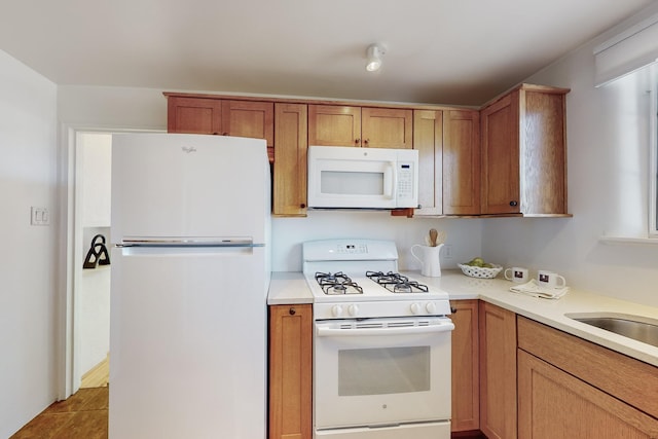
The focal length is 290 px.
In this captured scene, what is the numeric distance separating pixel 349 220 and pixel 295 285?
2.47 feet

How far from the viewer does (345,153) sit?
192 centimetres

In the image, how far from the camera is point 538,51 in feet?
5.74

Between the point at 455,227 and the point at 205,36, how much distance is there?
225cm

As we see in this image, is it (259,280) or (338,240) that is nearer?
(259,280)

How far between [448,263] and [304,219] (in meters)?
1.29

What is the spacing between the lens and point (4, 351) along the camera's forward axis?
69.9 inches

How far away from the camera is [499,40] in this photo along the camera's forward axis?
5.35ft

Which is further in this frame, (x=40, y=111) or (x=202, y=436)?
(x=40, y=111)

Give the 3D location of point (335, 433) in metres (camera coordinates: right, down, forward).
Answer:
(0.04, 1.14, 1.56)

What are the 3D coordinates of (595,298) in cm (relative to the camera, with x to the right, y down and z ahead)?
(142, 42, 155)

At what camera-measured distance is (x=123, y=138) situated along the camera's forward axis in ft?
4.50

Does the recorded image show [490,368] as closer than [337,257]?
Yes

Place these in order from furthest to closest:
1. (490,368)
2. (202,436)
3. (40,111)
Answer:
(40,111) → (490,368) → (202,436)

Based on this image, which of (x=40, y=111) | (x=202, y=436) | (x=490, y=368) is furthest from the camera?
(x=40, y=111)

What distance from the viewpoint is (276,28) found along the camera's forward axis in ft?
5.00

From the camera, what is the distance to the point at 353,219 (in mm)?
2371

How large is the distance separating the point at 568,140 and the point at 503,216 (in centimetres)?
58

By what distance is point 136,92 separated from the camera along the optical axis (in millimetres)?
2199

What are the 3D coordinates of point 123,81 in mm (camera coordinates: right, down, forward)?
(-1483, -996, 2115)

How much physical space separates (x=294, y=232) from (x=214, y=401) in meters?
1.23

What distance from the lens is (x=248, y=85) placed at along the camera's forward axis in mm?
2176

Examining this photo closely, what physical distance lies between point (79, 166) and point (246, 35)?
168 centimetres
